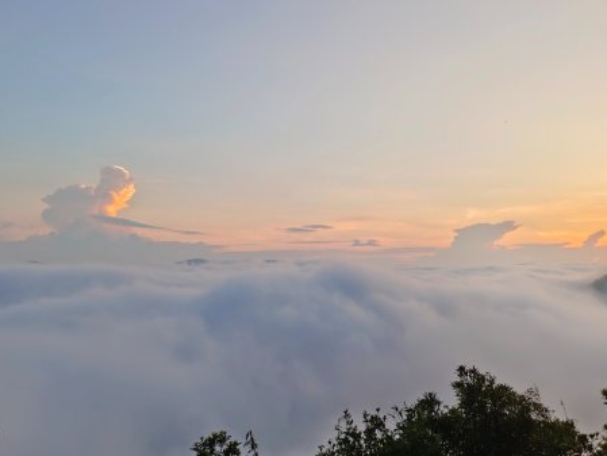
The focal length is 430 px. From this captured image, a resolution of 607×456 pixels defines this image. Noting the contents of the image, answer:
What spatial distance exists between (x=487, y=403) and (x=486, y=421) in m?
1.47

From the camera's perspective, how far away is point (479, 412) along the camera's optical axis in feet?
122

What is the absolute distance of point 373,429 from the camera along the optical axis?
35.8 m

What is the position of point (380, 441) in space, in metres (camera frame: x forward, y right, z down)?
(33.89, 6.13, 16.91)

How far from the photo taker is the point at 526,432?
3655 cm

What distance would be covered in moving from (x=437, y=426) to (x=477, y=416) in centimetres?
359

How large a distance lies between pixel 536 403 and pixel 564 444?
6.53 m

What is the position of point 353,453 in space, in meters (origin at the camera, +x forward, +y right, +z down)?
(34.60, 4.07, 18.25)

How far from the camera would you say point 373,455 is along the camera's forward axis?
3357 cm

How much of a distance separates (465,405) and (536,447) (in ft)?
19.1

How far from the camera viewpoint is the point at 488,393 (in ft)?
121

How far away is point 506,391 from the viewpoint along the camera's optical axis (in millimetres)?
37864

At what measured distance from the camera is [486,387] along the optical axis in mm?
37487

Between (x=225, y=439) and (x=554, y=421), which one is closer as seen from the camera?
(x=225, y=439)

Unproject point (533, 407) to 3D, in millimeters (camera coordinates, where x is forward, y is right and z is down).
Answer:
(38492, 20699, 16158)

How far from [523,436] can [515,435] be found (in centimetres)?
63

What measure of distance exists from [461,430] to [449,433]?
1.07 meters

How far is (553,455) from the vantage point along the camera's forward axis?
108ft

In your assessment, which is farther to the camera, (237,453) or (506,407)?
(506,407)

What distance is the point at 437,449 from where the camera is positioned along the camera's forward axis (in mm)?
30467

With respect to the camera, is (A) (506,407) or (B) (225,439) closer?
(B) (225,439)
